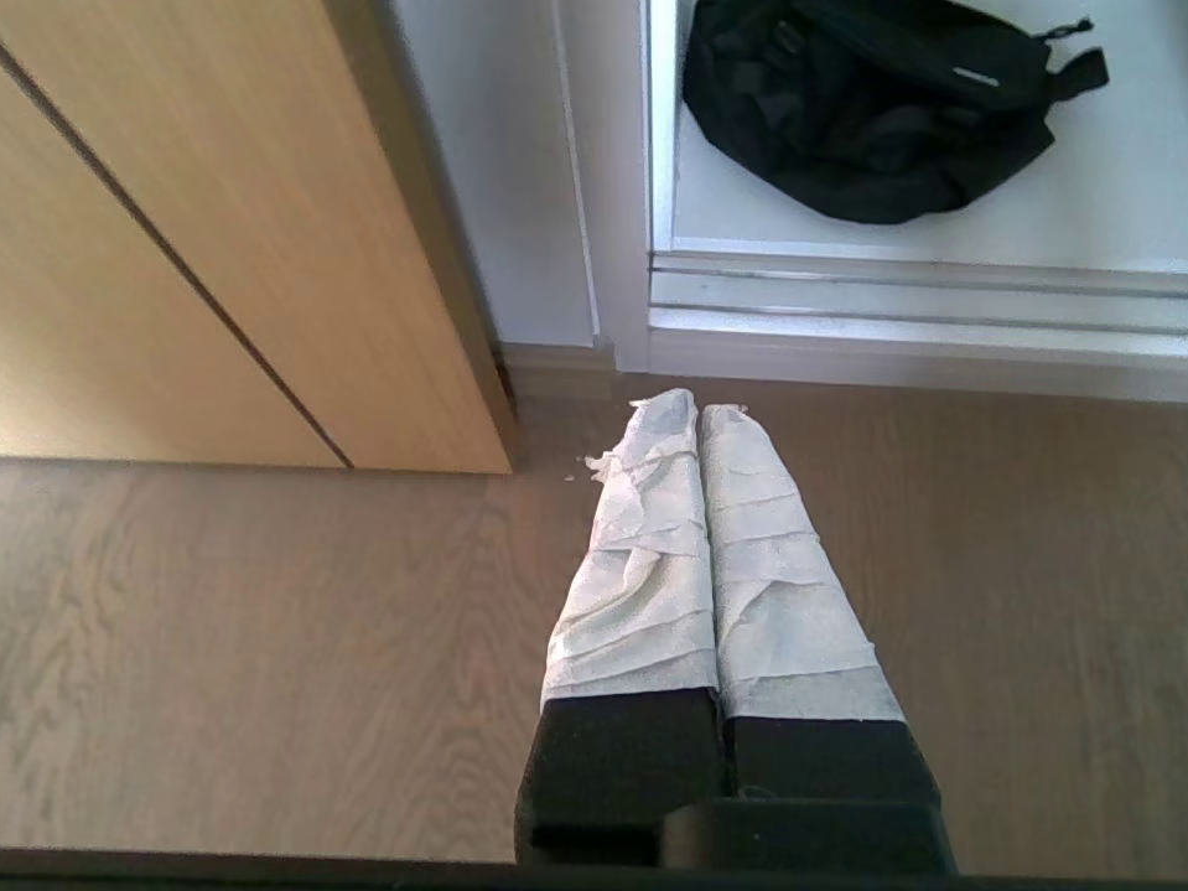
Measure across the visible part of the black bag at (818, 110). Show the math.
Physical size ≈ 34.9 cm
Edges: (691, 110), (1047, 110)
Size in pixels = 1047 - 691 = 356 px
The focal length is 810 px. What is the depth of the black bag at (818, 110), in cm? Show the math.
Distance = focal length × physical size / size in pixels = 810 × 34.9 / 356 = 79.4 cm
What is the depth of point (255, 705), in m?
0.699
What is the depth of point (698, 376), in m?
0.822
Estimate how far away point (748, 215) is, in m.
0.816
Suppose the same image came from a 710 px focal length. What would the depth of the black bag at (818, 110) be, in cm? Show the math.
Distance = focal length × physical size / size in pixels = 710 × 34.9 / 356 = 69.6 cm
